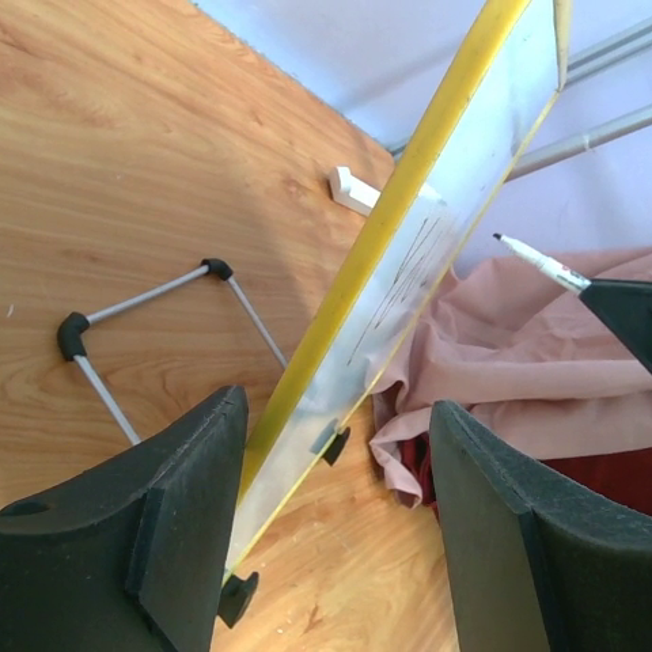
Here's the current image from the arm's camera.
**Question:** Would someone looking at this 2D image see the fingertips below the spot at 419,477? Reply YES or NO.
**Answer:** NO.

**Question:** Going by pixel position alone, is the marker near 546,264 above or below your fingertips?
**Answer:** Above.

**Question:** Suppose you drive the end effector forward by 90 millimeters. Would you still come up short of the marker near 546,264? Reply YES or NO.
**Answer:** YES.

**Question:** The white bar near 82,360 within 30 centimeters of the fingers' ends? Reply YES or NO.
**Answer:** YES.

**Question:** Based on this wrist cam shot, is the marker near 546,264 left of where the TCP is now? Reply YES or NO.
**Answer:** NO.

